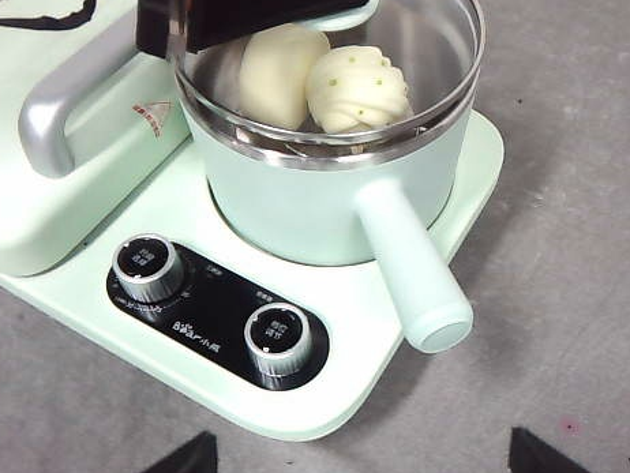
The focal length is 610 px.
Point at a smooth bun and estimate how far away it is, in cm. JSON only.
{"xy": [273, 71], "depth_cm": 33.3}
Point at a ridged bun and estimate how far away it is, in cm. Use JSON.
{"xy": [359, 90], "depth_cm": 32.1}
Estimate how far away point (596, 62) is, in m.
0.53
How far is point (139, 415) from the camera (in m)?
0.36
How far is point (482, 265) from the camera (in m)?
0.42
